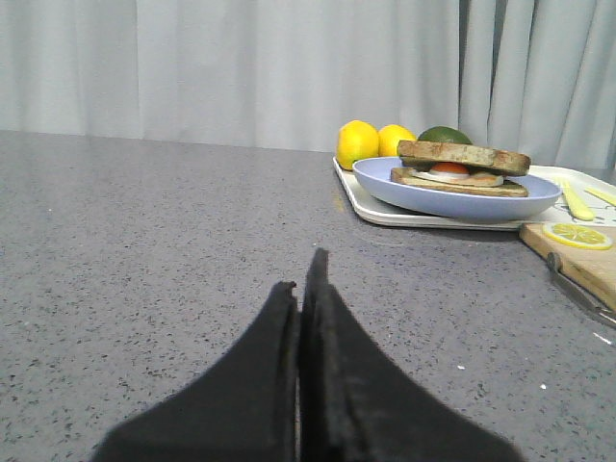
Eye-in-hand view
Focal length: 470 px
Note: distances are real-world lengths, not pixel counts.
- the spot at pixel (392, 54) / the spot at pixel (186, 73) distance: 32.4 centimetres.
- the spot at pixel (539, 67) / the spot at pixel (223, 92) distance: 51.3 centimetres.
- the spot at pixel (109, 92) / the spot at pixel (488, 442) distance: 79.0 centimetres.
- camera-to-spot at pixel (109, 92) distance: 74.3 centimetres.
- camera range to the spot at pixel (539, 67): 77.5 centimetres.
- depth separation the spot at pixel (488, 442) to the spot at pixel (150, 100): 69.2 centimetres.
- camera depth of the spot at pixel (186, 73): 73.9 centimetres.
